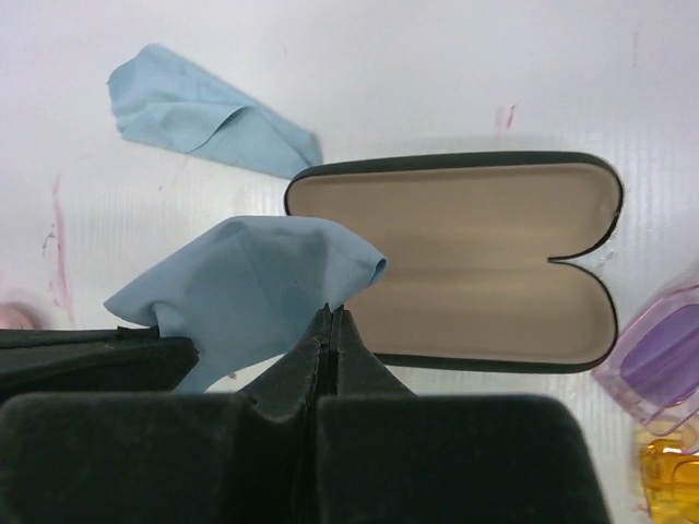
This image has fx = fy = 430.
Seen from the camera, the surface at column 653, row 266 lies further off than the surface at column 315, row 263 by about 68 mm.
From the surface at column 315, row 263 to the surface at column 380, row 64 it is 155 mm.
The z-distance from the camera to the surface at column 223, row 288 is 164 mm.
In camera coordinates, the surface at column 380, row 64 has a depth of 245 mm.
